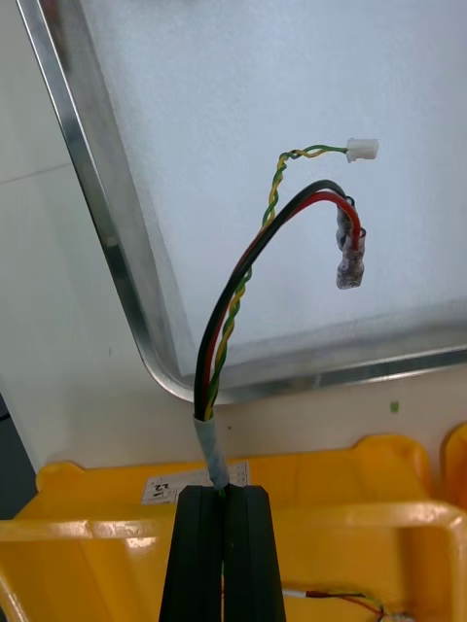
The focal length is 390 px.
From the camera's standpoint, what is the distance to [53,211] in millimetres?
241

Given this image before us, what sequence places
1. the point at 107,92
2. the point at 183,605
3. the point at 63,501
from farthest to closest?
the point at 63,501 → the point at 107,92 → the point at 183,605

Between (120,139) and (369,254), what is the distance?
154 millimetres

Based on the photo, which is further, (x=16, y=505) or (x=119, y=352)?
(x=16, y=505)

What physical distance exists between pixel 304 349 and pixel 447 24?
0.175m

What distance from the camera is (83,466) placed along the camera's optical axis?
303 millimetres

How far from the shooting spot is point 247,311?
23.3 cm

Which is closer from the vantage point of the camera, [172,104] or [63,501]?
[172,104]

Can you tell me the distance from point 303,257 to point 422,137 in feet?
0.277

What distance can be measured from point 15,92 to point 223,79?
0.406 feet

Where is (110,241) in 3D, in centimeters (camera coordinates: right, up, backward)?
(-6.2, 3.7, -20.8)

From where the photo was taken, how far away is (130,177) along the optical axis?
0.220 metres

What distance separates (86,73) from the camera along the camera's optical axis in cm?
20.2

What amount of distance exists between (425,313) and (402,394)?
0.190ft

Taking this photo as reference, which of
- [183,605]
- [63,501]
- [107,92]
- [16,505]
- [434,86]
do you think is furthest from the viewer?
[16,505]

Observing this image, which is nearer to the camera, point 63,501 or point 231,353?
point 231,353

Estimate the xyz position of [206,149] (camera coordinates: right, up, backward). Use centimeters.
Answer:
(-1.0, 8.9, -21.0)

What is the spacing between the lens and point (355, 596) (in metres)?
0.294

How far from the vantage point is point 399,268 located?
0.213 metres

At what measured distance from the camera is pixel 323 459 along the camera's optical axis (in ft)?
0.838

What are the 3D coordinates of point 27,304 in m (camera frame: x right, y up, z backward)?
(-0.137, 0.004, -0.265)

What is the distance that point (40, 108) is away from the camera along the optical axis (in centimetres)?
22.2

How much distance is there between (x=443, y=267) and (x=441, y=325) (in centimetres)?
3.2
